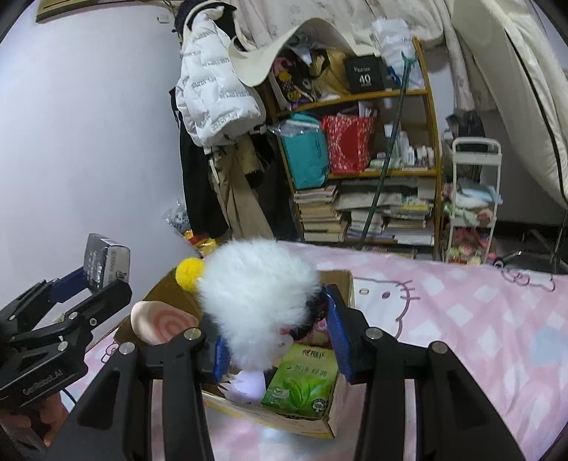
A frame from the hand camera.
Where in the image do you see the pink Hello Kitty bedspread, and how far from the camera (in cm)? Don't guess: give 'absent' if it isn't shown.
469,319, 21.4 centimetres
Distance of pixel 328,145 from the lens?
91.1 centimetres
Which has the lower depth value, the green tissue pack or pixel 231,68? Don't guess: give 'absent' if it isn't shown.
The green tissue pack
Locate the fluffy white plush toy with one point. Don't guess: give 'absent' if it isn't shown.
260,302
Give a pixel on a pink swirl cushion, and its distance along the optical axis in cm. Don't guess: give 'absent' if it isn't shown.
162,321, 21.1 centimetres
